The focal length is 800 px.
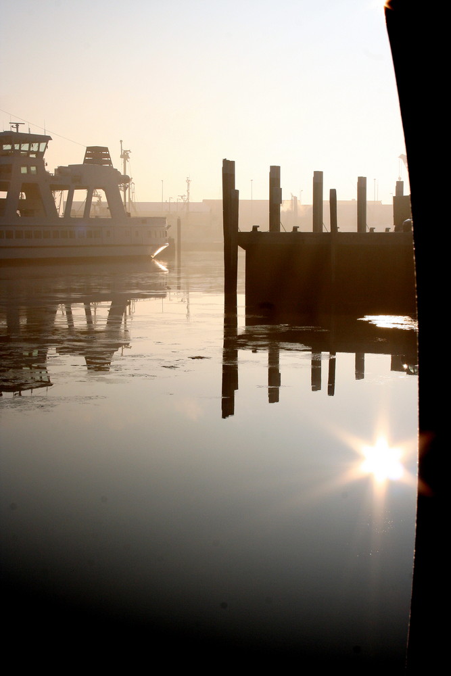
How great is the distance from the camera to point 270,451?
689 centimetres

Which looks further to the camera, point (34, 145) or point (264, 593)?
point (34, 145)

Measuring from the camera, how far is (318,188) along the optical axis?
79.8ft

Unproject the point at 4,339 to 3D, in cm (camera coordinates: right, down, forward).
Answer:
(-402, 2, 1450)

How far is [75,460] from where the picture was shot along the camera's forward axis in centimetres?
670

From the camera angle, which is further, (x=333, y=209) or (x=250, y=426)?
(x=333, y=209)

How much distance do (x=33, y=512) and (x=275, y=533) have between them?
1.67 meters

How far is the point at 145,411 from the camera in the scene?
332 inches

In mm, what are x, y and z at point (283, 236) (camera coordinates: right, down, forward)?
(1487, -2586, 20422)

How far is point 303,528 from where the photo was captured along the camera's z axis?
5.11 metres

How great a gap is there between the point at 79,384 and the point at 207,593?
20.2 feet

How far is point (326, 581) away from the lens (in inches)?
170

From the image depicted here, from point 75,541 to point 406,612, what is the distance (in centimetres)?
206

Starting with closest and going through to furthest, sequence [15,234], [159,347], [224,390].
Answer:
[224,390], [159,347], [15,234]

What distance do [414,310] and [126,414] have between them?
12639 mm

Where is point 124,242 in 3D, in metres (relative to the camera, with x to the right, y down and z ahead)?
(-7.35, -6.98, 58.28)

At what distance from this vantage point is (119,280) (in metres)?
35.9

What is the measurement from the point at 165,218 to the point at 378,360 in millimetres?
53506

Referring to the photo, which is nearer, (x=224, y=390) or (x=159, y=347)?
(x=224, y=390)

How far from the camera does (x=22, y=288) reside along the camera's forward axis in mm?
29531

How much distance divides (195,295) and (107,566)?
22.3 meters

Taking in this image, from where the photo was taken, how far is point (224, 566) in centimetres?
454

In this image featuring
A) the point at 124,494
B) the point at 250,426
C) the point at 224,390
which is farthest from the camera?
the point at 224,390
